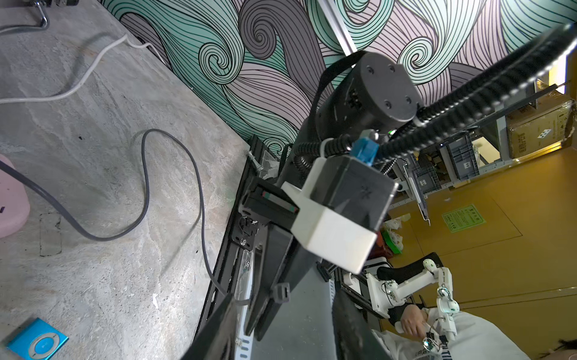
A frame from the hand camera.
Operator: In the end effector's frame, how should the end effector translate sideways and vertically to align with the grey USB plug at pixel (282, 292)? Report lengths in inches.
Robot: Left: 0.1 inches; down: 1.9 inches.
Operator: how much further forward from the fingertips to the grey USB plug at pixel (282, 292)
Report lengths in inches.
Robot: About 1.5 inches.
